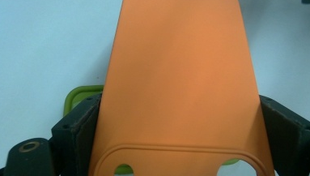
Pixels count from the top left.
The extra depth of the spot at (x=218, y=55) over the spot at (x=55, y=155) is 2.1 cm.
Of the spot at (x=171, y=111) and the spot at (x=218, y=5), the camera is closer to the spot at (x=171, y=111).
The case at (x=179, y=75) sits 7.7 cm from the camera.
